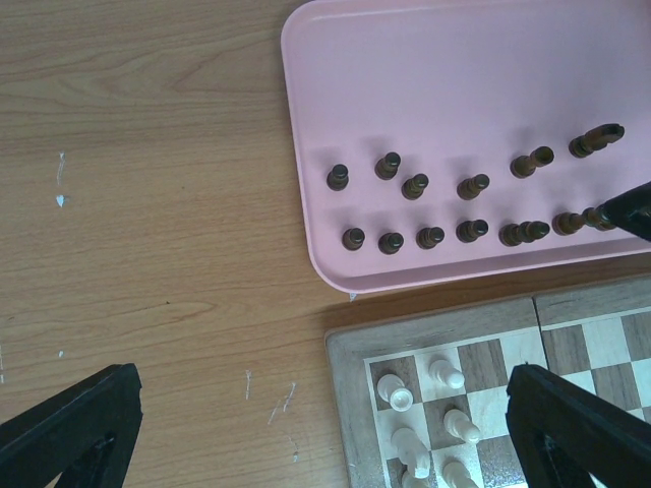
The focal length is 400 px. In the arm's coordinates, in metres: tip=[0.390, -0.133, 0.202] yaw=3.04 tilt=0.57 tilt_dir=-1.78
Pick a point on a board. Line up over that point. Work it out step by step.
Board: at (600, 350)
Spot straight below the gripper: (307, 331)
Gap right in the picture ≈ 0.197 m
Gap up in the picture ≈ -0.013 m
Picture right, in the arm's axes = (cos(yaw), sin(yaw)) = (cos(3.04), sin(3.04)) = (-0.995, 0.101)
Picture up, in the arm's axes = (-sin(yaw), cos(yaw)) = (-0.101, -0.995)
Move = gap right × picture right + gap up × picture up = 0.197 × (-0.995, 0.101) + (-0.013) × (-0.101, -0.995) = (-0.195, 0.033) m
Target = tip + move = (0.390, -0.133) + (-0.195, 0.033) = (0.195, -0.100) m
Distance to move = √((-0.195)² + 0.033²) = 0.198 m
Lined up before moving (within 0.02 m)? 0.198 ≥ 0.02, so no
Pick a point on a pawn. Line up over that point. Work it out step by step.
Pawn: at (458, 424)
Spot straight below the gripper: (307, 331)
Gap right in the picture ≈ 0.091 m
Gap up in the picture ≈ -0.054 m
Picture right, in the arm's axes = (cos(yaw), sin(yaw)) = (cos(3.04), sin(3.04)) = (-0.995, 0.101)
Picture up, in the arm's axes = (-sin(yaw), cos(yaw)) = (-0.101, -0.995)
Move = gap right × picture right + gap up × picture up = 0.091 × (-0.995, 0.101) + (-0.054) × (-0.101, -0.995) = (-0.085, 0.063) m
Target = tip + move = (0.390, -0.133) + (-0.085, 0.063) = (0.305, -0.070) m
Distance to move = √((-0.085)² + 0.063²) = 0.106 m
Lined up before moving (within 0.02 m)? 0.106 ≥ 0.02, so no
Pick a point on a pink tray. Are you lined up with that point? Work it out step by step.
Pink tray: at (458, 85)
Spot straight below the gripper: (307, 331)
Gap right in the picture ≈ 0.116 m
Gap up in the picture ≈ 0.185 m
Picture right, in the arm's axes = (cos(yaw), sin(yaw)) = (cos(3.04), sin(3.04)) = (-0.995, 0.101)
Picture up, in the arm's axes = (-sin(yaw), cos(yaw)) = (-0.101, -0.995)
Move = gap right × picture right + gap up × picture up = 0.116 × (-0.995, 0.101) + 0.185 × (-0.101, -0.995) = (-0.134, -0.172) m
Target = tip + move = (0.390, -0.133) + (-0.134, -0.172) = (0.256, -0.305) m
Distance to move = √((-0.134)² + (-0.172)²) = 0.218 m
Lined up (within 0.02 m)? 0.218 ≥ 0.02, so no
